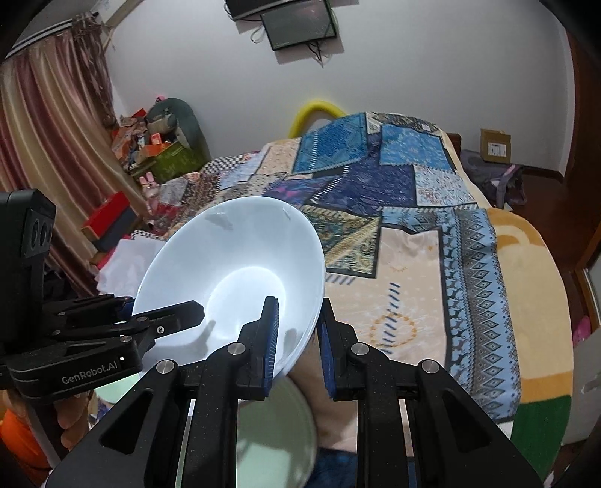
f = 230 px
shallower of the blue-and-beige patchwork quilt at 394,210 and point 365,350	point 365,350
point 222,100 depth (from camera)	136.0 cm
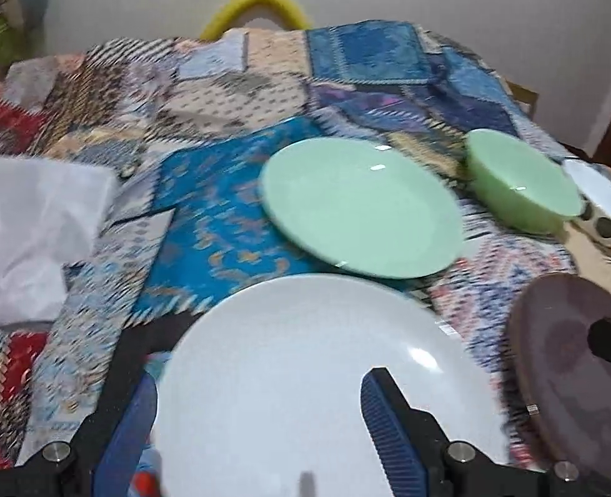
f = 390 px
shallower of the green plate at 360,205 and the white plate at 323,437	the white plate
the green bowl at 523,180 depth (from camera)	39.1 cm
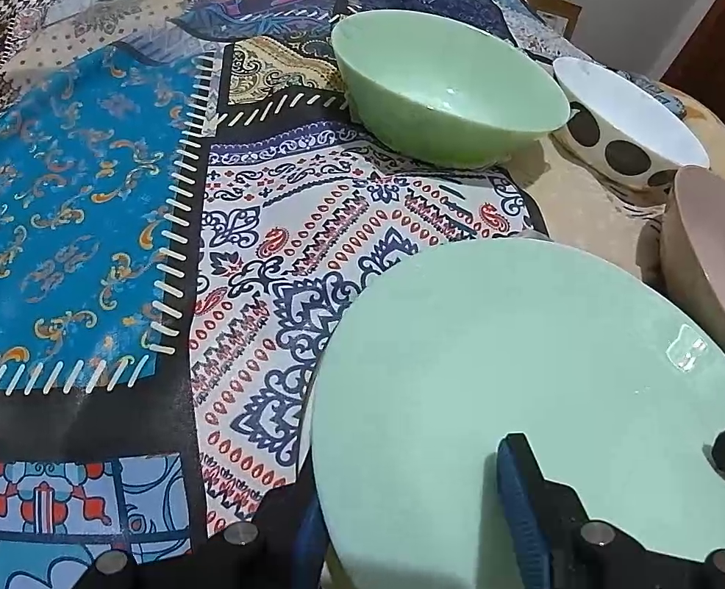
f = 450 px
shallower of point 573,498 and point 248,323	point 573,498
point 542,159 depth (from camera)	26.5 cm
